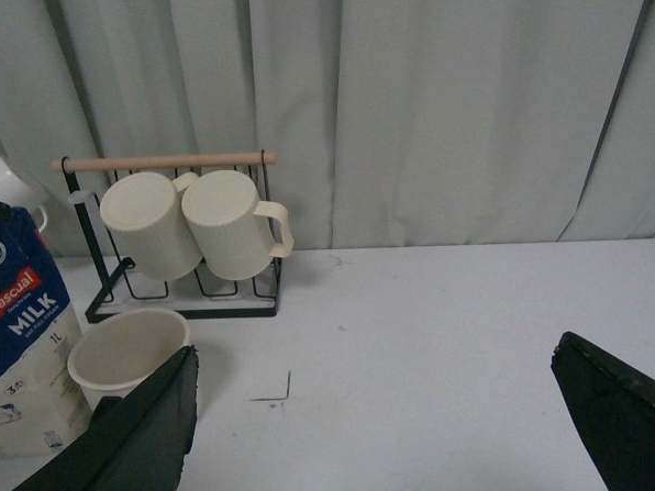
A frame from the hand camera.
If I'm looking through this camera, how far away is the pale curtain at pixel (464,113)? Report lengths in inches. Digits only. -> 20.4
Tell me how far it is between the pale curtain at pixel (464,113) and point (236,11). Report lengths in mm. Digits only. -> 277
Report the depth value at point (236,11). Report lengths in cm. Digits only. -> 44.1
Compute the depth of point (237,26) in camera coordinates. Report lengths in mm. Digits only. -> 448
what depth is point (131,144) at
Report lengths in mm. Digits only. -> 530
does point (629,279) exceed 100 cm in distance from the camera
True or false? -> False.
